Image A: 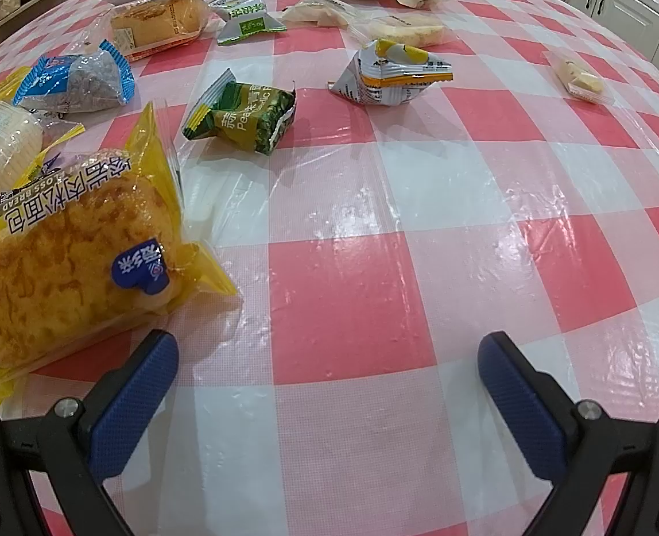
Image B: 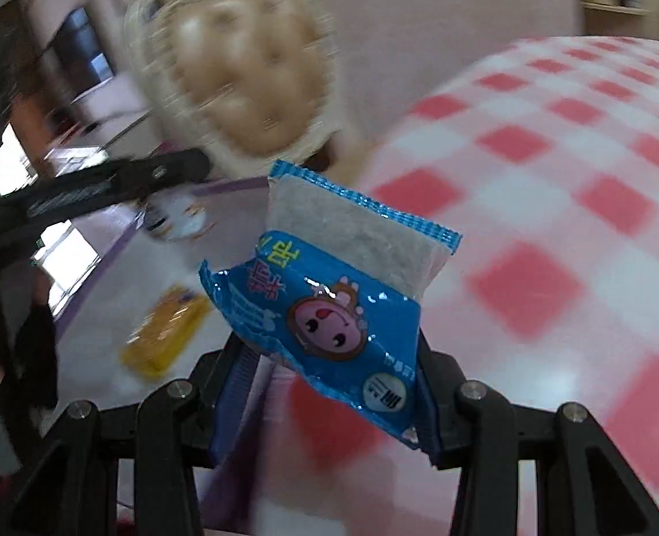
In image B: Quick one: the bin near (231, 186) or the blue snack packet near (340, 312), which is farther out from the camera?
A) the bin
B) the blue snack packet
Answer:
A) the bin
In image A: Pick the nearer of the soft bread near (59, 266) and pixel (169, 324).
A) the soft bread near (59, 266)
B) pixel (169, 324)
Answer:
A) the soft bread near (59, 266)
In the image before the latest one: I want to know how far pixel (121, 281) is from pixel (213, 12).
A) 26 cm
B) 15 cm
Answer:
A) 26 cm
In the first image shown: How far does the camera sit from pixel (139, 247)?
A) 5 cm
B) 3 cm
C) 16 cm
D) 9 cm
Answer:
D) 9 cm
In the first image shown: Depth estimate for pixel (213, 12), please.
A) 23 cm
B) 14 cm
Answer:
A) 23 cm
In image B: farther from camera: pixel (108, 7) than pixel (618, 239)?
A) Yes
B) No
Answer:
A) Yes
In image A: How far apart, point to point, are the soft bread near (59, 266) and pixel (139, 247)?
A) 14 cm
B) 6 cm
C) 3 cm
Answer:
C) 3 cm
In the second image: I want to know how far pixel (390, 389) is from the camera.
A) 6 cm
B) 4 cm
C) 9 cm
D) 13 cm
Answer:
C) 9 cm
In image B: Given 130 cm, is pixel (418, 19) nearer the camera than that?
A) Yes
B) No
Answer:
A) Yes
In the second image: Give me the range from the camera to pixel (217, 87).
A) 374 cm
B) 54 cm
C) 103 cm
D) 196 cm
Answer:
B) 54 cm
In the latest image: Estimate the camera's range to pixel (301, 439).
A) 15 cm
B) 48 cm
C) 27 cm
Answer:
A) 15 cm
